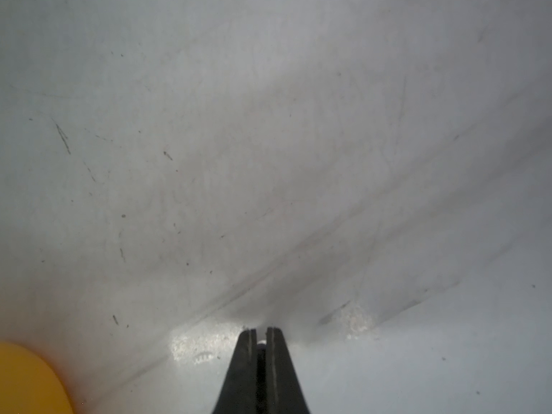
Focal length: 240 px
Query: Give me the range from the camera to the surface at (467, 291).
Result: 10.6 cm
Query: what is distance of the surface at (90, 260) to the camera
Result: 11.2 cm
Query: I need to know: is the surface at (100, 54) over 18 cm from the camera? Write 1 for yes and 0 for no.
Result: 0
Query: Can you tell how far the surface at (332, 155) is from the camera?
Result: 10.3 cm
